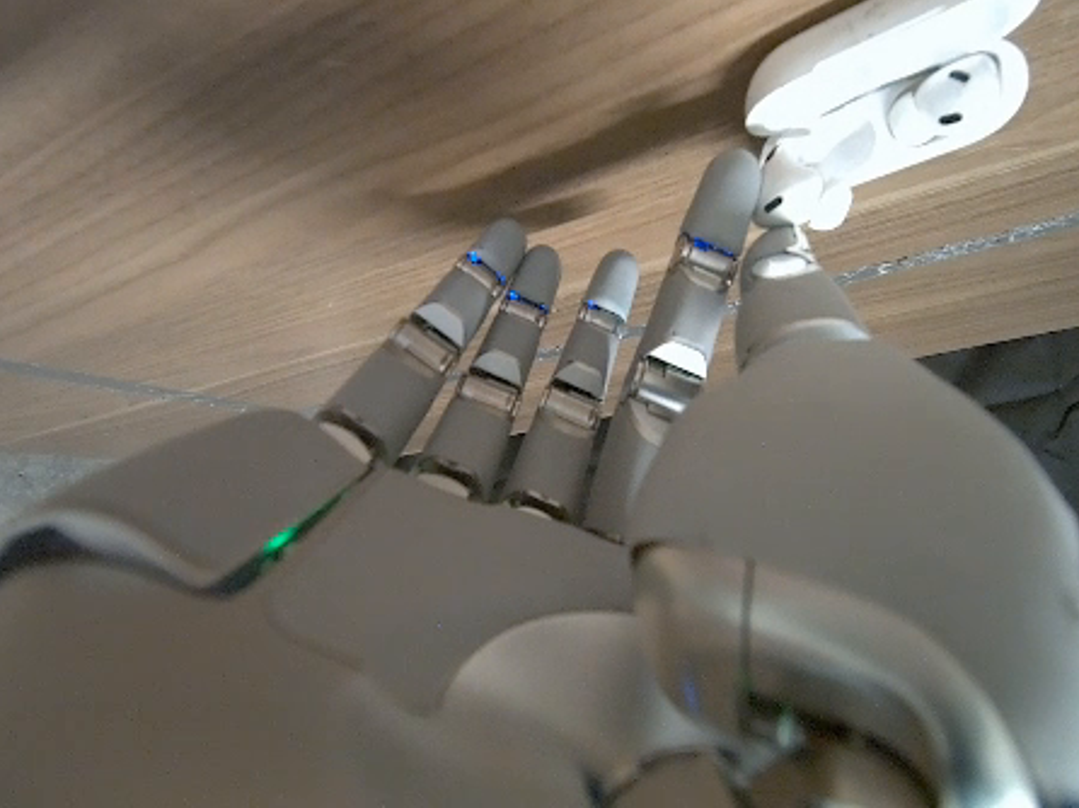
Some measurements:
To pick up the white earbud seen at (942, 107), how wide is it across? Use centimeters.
1.5 cm
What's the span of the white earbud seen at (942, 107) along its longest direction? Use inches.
1.1 in
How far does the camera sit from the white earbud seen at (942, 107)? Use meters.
0.129 m
